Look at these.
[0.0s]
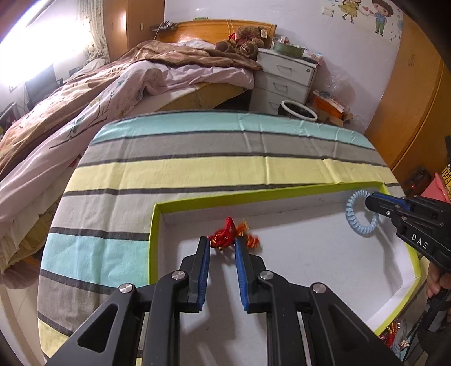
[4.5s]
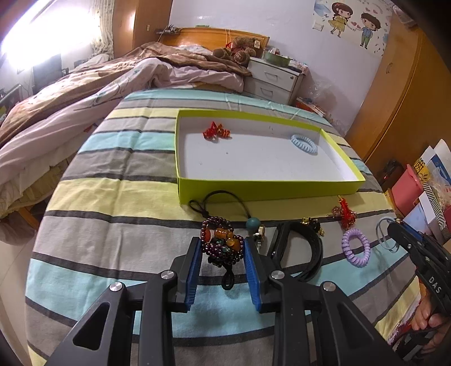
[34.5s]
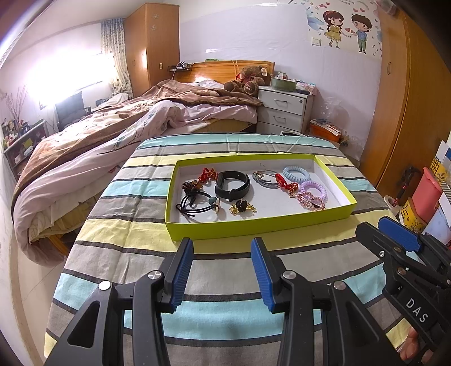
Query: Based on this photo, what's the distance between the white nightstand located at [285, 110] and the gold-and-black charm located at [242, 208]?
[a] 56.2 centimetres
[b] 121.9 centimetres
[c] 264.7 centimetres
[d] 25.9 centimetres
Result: b
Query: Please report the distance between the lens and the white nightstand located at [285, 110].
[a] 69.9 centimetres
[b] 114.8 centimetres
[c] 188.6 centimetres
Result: b
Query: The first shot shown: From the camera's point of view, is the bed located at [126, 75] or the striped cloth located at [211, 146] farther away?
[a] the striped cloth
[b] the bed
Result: b
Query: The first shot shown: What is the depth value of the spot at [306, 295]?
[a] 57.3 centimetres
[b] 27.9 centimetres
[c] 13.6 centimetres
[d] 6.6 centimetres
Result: d
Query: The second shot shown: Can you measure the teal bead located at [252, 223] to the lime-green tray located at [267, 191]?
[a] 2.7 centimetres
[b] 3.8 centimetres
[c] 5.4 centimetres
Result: b
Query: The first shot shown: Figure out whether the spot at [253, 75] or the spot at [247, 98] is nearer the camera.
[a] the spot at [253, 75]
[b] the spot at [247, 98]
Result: a
